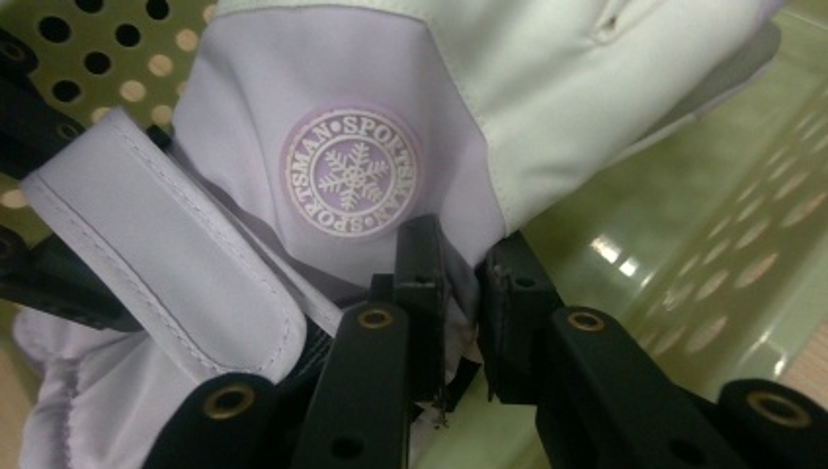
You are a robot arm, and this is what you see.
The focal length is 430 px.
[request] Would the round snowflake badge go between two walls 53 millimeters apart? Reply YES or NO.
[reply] YES
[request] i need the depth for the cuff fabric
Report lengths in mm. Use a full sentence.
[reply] Judging by eye, the cuff fabric is 96 millimeters from the camera.
